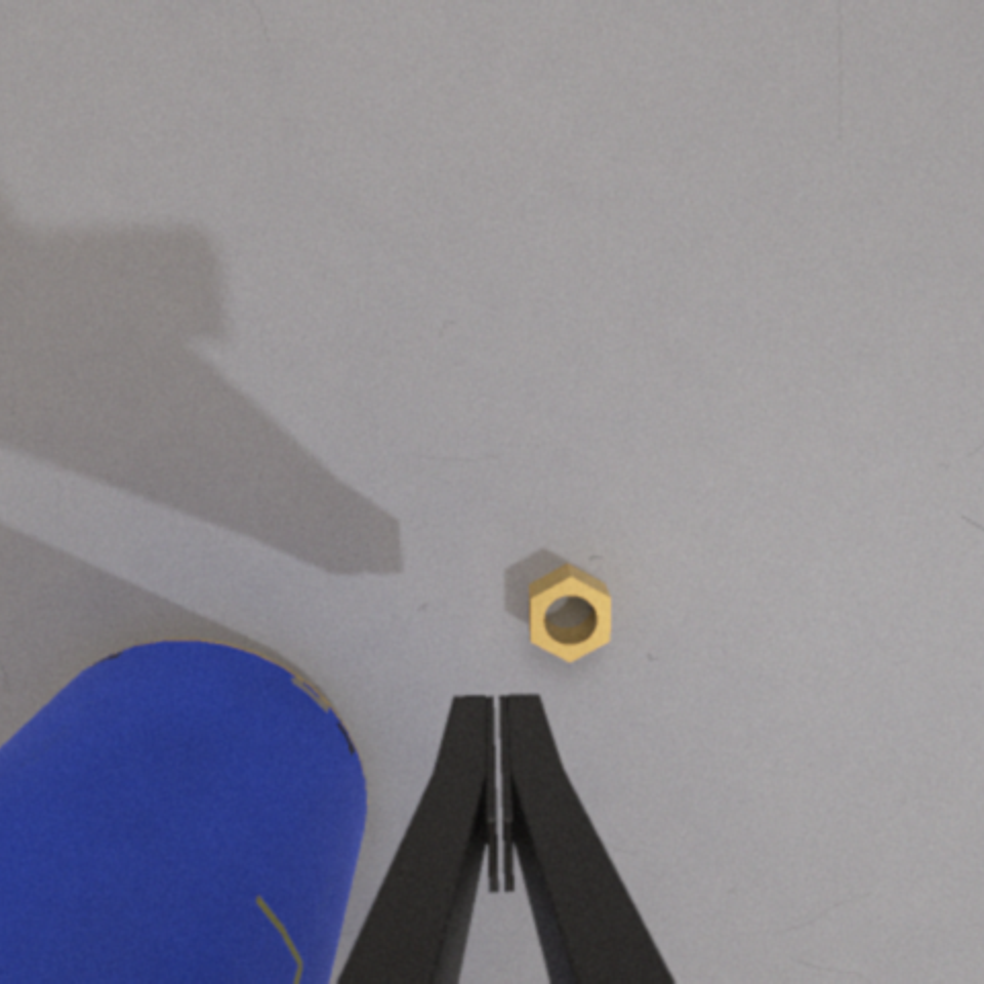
Question: What advance is still needed to bring the fingertips level with the nut? Tell me briefly.
Answer: 3.8 centimeters or so.

Question: What advance is still needed to bring the fingertips level with point [212, 152]? Tell me briefly.
Answer: 4.3 centimeters or so.

Question: What advance is still needed to bring the fingertips level with point [743, 730]? Tell me briefly.
Answer: 4.2 centimeters or so.

Question: Before grasping the nut, should you move the gripper right?
Answer: Yes

